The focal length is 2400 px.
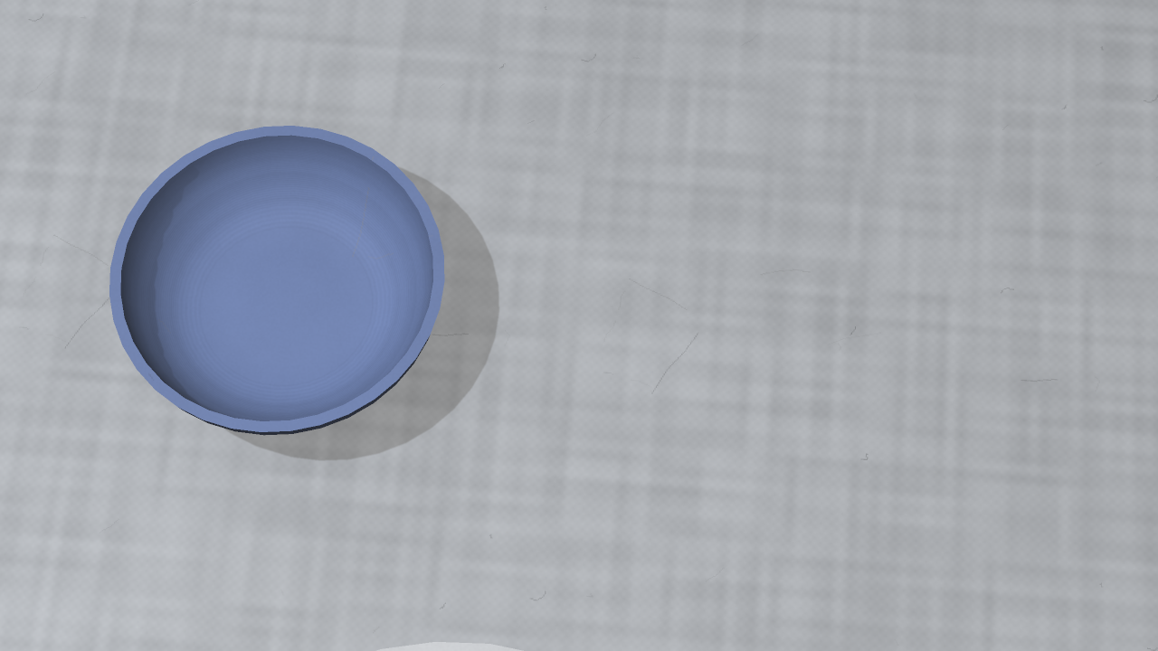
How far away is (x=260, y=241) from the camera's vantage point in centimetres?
66.6

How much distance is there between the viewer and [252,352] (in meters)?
0.65

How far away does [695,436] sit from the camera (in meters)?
0.65

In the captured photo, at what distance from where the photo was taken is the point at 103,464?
646 millimetres

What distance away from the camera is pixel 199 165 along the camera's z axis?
65.5 centimetres

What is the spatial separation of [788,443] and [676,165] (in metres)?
0.09

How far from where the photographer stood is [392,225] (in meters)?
0.66

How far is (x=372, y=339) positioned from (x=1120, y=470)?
0.20 m

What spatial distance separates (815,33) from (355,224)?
0.478 feet

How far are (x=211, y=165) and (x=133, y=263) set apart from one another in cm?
3.5

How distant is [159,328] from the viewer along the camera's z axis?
0.65 metres

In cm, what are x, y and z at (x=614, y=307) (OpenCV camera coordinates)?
(1.0, -0.5, 66.3)

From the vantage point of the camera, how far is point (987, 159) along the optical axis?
0.68 meters

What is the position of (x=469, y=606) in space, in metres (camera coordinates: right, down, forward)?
(-0.029, 0.074, 0.630)

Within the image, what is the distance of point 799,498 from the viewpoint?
0.64m

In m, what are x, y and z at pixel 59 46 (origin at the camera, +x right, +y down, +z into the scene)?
(-0.151, -0.081, 0.695)

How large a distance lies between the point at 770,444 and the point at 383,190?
0.415 ft

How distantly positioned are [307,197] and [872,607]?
19.2cm
